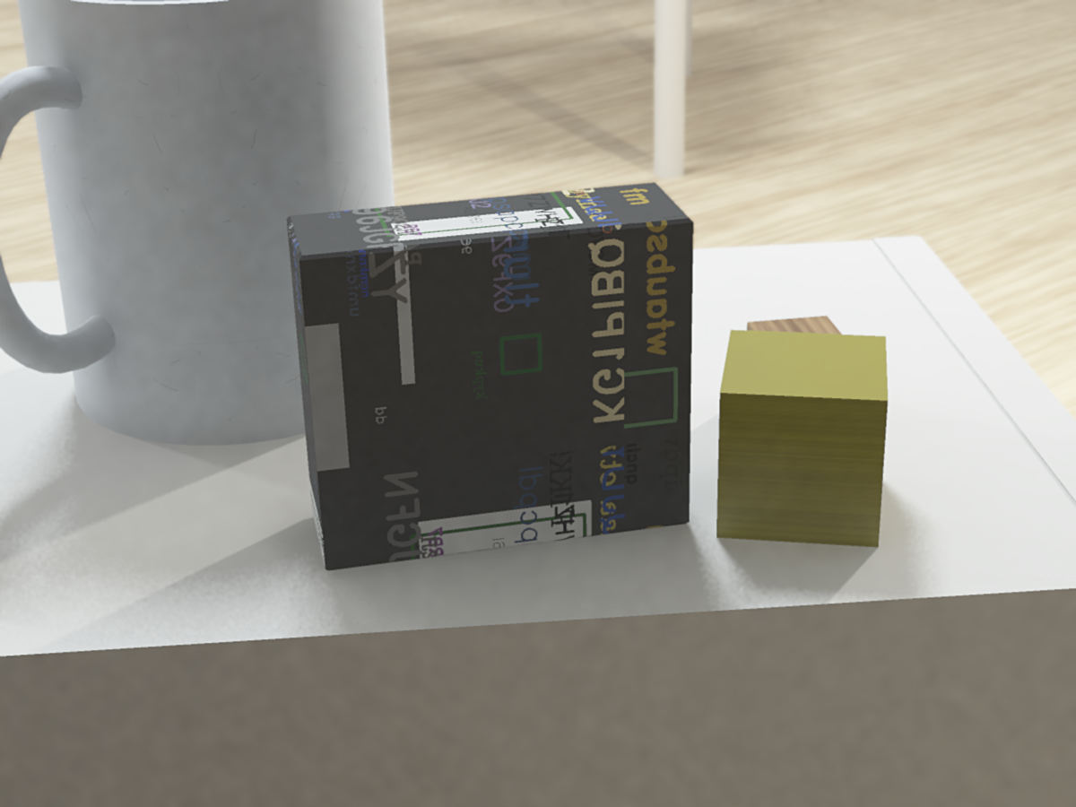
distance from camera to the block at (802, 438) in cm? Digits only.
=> 38.9
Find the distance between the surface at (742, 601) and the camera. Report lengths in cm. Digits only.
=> 37.8
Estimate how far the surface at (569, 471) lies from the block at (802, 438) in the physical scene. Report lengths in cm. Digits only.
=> 5.3
